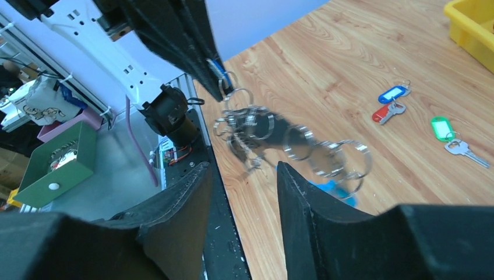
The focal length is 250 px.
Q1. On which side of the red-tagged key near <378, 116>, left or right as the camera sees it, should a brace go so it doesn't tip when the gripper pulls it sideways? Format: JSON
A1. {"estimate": "left"}

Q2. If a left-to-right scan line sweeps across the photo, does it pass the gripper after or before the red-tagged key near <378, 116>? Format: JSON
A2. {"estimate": "before"}

